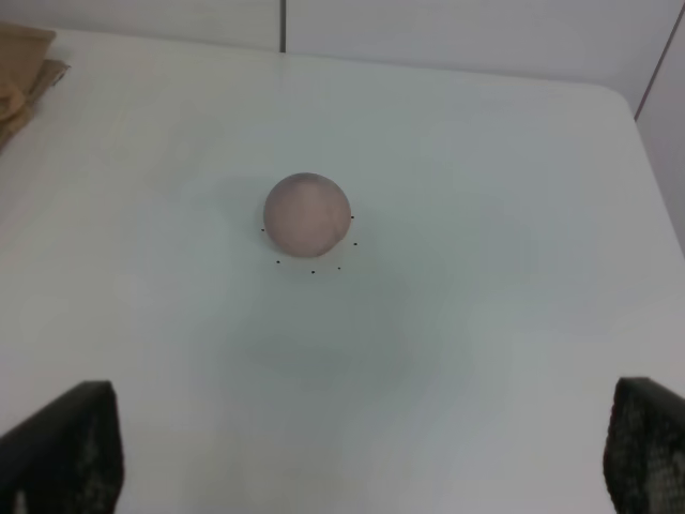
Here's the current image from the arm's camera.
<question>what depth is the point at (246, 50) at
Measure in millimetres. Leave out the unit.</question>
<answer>710</answer>
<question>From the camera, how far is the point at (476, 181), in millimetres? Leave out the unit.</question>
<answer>588</answer>
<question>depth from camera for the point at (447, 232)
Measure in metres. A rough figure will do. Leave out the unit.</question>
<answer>0.54</answer>
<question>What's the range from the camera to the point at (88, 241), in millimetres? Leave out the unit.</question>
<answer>509</answer>
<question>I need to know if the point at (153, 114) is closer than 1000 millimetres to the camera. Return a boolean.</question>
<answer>true</answer>
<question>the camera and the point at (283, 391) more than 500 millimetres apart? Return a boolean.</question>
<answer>false</answer>
